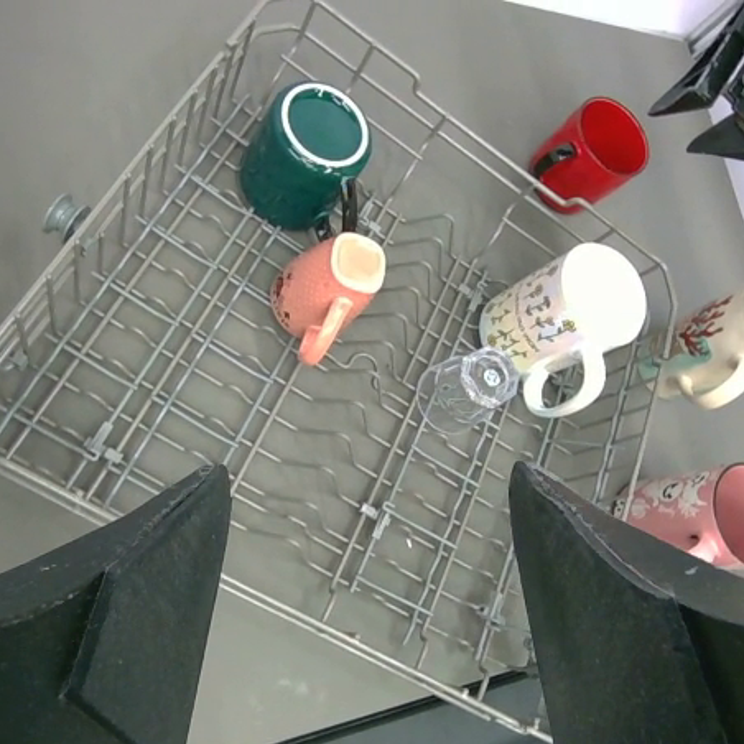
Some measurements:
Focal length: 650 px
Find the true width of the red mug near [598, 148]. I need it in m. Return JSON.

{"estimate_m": 0.105}

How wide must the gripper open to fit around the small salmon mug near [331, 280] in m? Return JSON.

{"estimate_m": 0.065}

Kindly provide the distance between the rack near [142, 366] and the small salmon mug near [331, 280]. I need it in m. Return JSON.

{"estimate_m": 0.155}

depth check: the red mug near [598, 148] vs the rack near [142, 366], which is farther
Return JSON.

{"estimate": "red mug"}

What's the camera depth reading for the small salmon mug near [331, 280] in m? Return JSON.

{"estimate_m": 0.449}

